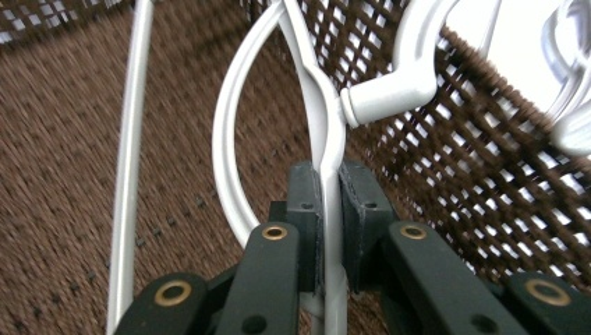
Point to the basket floor, then give the depth in metres. Not visible? Then just say not visible.
(71, 173), 0.201 m
